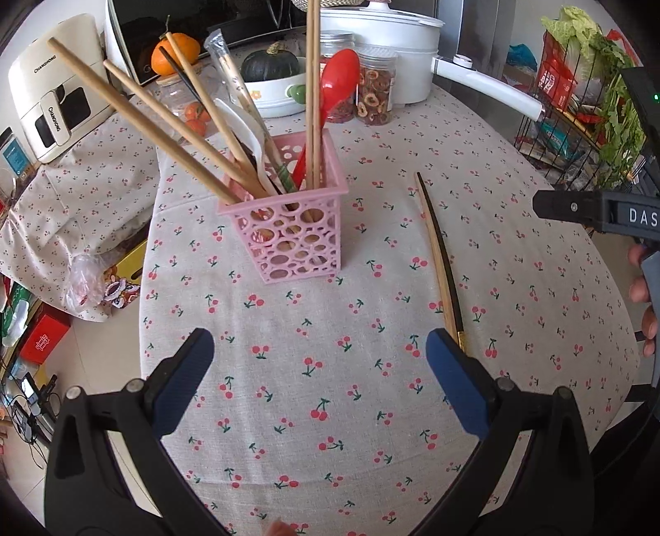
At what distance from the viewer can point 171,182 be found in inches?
11.78

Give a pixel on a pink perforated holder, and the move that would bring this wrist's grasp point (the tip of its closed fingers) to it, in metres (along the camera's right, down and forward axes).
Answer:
[291, 237], offset (-0.018, -0.049, 0.040)

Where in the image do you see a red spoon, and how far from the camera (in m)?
(336, 93), 0.148 m

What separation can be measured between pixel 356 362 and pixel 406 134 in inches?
12.63

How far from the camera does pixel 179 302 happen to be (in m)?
0.212

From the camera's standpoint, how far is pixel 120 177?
0.397m

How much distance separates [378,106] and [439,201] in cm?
17.5

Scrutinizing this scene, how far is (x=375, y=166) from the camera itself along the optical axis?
0.954 ft

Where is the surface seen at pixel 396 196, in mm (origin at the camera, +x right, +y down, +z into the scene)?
(85, -69, 265)

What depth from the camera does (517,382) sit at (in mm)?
149

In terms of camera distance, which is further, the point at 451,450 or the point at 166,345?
the point at 166,345

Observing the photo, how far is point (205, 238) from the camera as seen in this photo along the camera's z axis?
0.809 feet

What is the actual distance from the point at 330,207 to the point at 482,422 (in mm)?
133

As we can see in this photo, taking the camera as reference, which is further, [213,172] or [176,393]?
[213,172]

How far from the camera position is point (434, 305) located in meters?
0.197

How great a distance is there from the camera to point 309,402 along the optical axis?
0.540ft

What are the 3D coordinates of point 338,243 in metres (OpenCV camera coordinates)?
(0.014, -0.012, 0.181)

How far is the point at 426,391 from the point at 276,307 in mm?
139

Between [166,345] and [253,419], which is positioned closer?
[253,419]
